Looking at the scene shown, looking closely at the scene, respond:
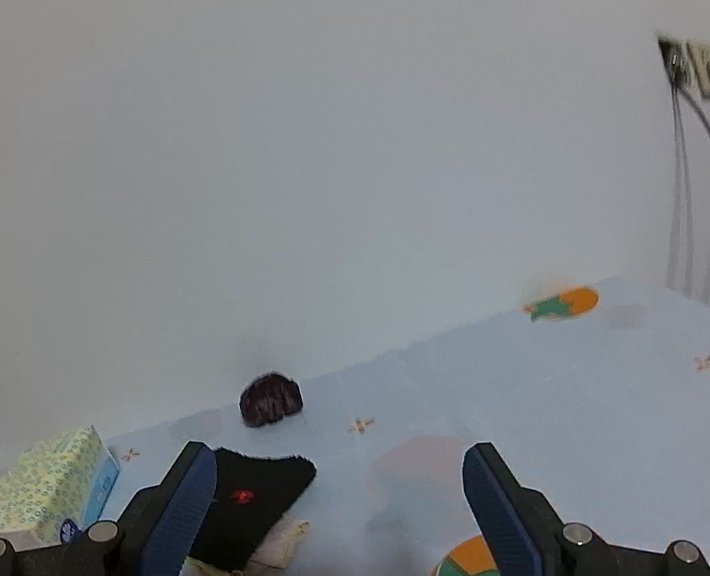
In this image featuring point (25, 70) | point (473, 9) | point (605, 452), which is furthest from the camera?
point (473, 9)

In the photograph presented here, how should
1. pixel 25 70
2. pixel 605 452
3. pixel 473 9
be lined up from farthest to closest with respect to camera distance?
pixel 473 9 > pixel 25 70 > pixel 605 452

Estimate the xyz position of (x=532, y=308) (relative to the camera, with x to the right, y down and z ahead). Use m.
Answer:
(0.189, 0.018, 0.418)

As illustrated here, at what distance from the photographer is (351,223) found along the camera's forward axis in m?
0.36

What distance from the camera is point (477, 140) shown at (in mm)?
369

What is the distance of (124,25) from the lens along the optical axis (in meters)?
0.27

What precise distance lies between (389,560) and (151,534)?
15.8cm

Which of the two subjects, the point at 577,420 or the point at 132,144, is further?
the point at 132,144

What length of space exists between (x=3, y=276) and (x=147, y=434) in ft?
0.71

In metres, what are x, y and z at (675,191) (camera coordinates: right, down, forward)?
(0.445, -0.150, 0.444)

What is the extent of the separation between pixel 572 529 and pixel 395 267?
32.4 cm

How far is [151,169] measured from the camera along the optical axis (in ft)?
1.02

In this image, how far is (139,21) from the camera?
0.882ft

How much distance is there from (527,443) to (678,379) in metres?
0.14

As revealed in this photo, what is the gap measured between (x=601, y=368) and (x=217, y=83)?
0.39 meters

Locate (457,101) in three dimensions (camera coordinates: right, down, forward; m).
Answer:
(0.096, -0.175, 0.354)

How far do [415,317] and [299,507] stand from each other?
22.2 centimetres

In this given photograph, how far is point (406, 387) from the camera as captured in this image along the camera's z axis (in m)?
0.34

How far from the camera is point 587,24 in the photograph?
358 millimetres

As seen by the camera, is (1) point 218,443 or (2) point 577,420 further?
(1) point 218,443

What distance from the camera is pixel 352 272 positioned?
37.6 cm

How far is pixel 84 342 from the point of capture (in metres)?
0.33
